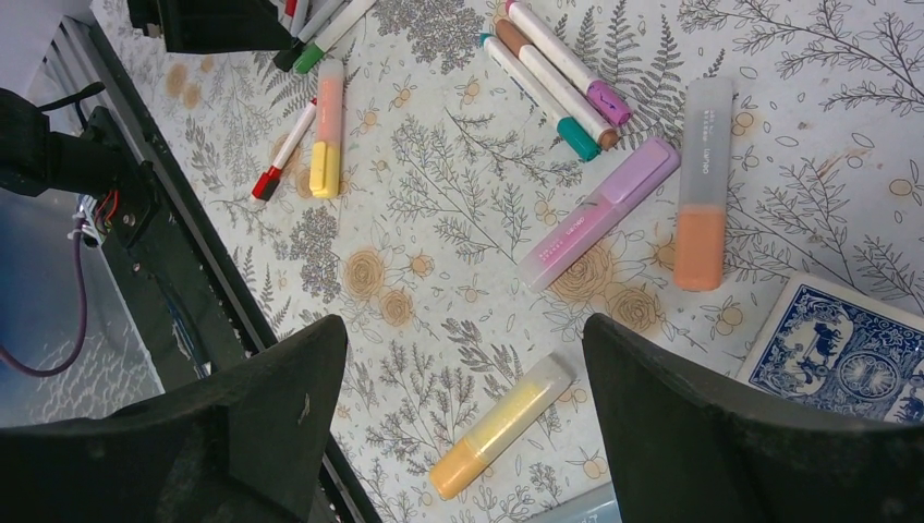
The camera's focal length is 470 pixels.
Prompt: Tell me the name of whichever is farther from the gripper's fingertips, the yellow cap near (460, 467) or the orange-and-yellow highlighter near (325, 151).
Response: orange-and-yellow highlighter

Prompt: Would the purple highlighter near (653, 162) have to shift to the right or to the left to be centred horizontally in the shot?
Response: left

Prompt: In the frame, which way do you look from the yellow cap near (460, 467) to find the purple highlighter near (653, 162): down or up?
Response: up

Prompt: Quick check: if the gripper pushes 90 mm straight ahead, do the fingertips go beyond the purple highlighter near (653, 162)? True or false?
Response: false

